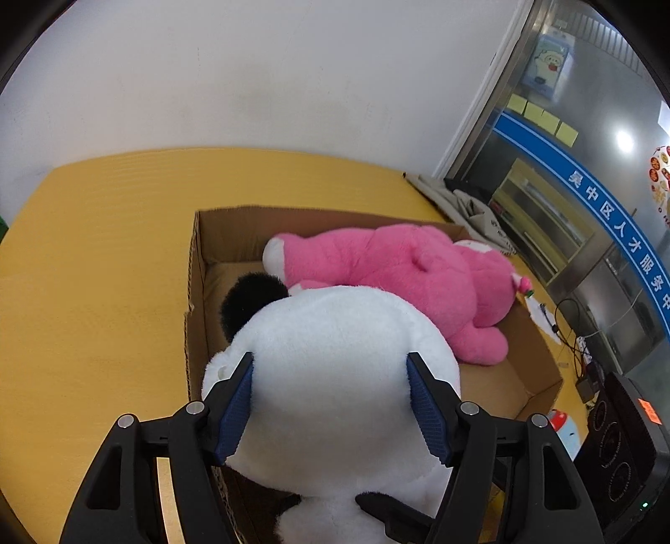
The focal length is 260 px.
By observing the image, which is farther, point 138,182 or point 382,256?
point 138,182

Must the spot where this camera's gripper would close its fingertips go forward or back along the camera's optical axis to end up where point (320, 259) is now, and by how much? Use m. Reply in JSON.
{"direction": "forward", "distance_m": 0.126}

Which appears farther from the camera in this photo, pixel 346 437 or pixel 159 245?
pixel 159 245

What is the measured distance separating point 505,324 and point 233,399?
1.424ft

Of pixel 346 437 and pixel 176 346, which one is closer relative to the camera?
pixel 346 437

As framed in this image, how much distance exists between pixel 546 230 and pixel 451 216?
45.0cm

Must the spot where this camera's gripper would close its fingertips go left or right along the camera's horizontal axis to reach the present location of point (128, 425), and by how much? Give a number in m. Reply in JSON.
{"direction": "left", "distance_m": 0.066}

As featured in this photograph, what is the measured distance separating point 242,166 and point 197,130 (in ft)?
0.560

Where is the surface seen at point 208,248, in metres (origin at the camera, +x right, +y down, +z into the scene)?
(-0.131, -0.044, 0.255)

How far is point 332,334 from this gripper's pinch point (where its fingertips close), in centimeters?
3.0

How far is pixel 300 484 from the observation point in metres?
0.096

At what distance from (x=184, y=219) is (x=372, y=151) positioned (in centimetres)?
62.6

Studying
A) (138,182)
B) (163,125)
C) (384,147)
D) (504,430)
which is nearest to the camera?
(504,430)

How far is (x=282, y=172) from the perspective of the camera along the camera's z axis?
1.699ft

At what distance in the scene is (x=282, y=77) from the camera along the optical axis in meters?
0.446

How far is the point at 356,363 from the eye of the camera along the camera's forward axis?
0.329ft

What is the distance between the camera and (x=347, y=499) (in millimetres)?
95

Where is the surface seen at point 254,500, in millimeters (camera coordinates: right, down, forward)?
(-59, 165, 145)

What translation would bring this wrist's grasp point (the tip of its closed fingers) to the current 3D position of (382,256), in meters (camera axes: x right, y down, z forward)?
(0.051, -0.067, 0.117)

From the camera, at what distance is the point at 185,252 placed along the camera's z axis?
0.293m

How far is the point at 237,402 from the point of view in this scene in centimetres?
8.2

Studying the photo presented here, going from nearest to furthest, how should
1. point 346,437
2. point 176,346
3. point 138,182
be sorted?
point 346,437 → point 176,346 → point 138,182

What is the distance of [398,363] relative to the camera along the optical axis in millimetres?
103

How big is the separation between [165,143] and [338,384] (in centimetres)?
65.6

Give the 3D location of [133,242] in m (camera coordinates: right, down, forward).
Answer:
(-0.264, -0.063, 0.269)

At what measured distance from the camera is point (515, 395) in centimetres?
30.3

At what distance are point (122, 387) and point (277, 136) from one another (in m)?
0.637
